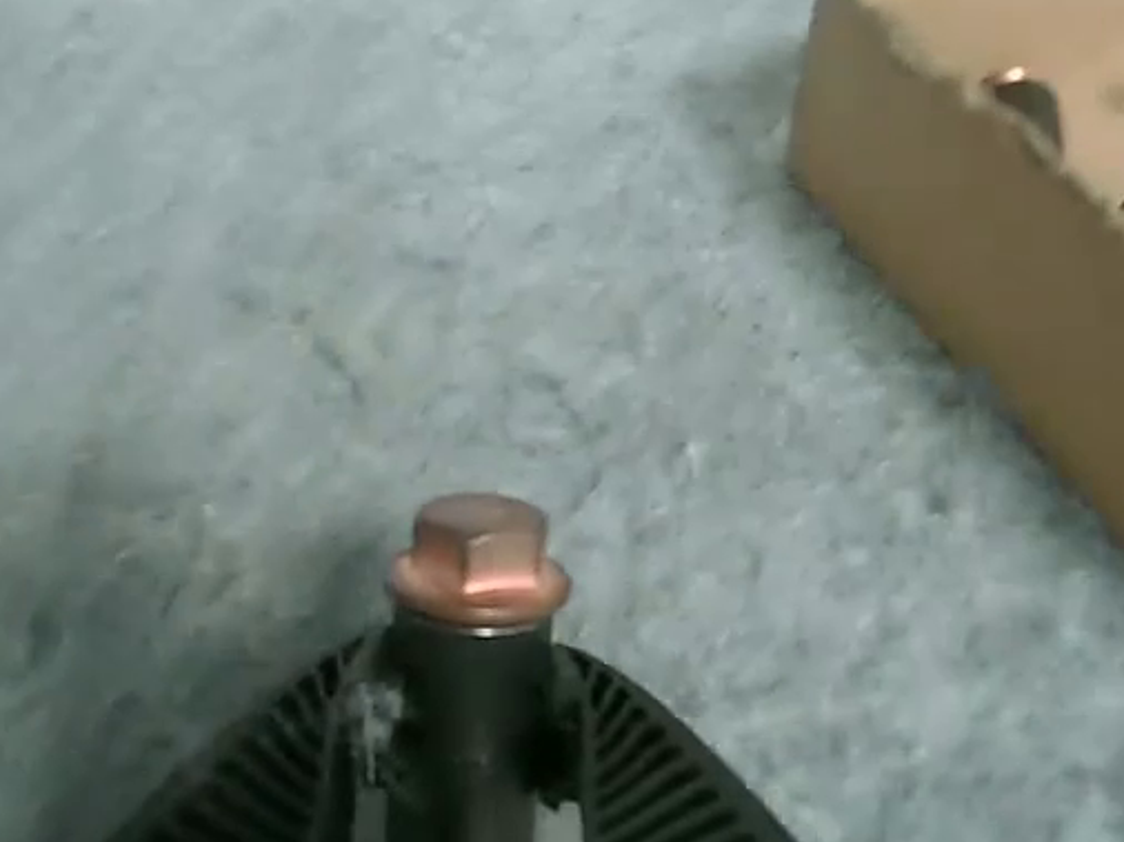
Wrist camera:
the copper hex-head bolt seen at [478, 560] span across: 17 mm
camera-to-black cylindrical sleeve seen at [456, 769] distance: 107 mm
